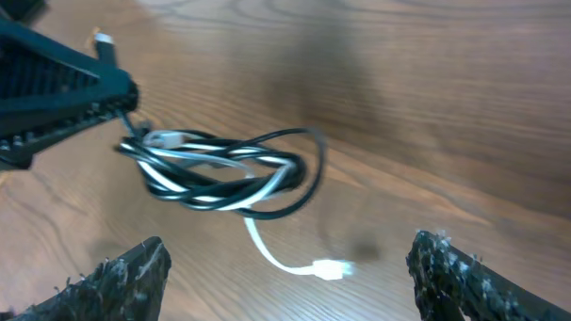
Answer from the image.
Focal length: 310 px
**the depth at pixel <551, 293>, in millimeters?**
206

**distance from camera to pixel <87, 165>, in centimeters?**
57.7

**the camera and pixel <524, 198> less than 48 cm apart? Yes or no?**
yes

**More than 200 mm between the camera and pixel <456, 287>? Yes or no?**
no

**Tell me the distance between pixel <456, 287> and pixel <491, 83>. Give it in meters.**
0.263

